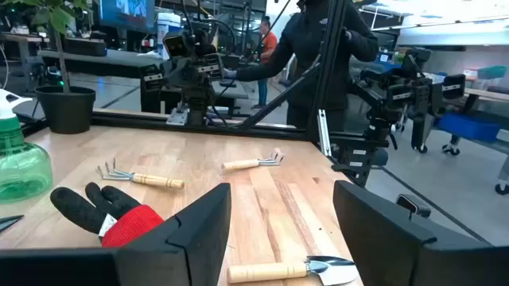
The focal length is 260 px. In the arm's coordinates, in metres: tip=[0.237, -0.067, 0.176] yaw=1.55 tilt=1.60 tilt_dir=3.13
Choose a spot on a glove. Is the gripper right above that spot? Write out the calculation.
Glove: pixel (138, 218)
Spot straight below the gripper: below the picture
Error right in the picture ≈ -0.118 m
Error up in the picture ≈ 0.130 m
Picture right, in the arm's axes = (cos(yaw), sin(yaw)) = (cos(1.55), sin(1.55)) = (0.021, 1.000)
Picture up, in the arm's axes = (-sin(yaw), cos(yaw)) = (-1.000, 0.021)
Move = error right * picture right + error up * picture up = -0.118 * (0.021, 1.000) + 0.130 * (-1.000, 0.021) = (-0.132, -0.115) m
New position = tip + move = (0.237, -0.067) + (-0.132, -0.115) = (0.105, -0.182) m
Length of the move = sqrt((-0.132)^2 + (-0.115)^2) = 0.175 m
Lined up (within 0.02 m)? 0.175 >= 0.02, so no
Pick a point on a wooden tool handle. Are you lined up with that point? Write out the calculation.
Wooden tool handle: pixel (144, 179)
Spot straight below the gripper: below the picture
Error right in the picture ≈ -0.188 m
Error up in the picture ≈ 0.312 m
Picture right, in the arm's axes = (cos(yaw), sin(yaw)) = (cos(1.55), sin(1.55)) = (0.021, 1.000)
Picture up, in the arm's axes = (-sin(yaw), cos(yaw)) = (-1.000, 0.021)
Move = error right * picture right + error up * picture up = -0.188 * (0.021, 1.000) + 0.312 * (-1.000, 0.021) = (-0.316, -0.181) m
New position = tip + move = (0.237, -0.067) + (-0.316, -0.181) = (-0.079, -0.248) m
Length of the move = sqrt((-0.316)^2 + (-0.181)^2) = 0.364 m
Lined up (within 0.02 m)? 0.364 >= 0.02, so no
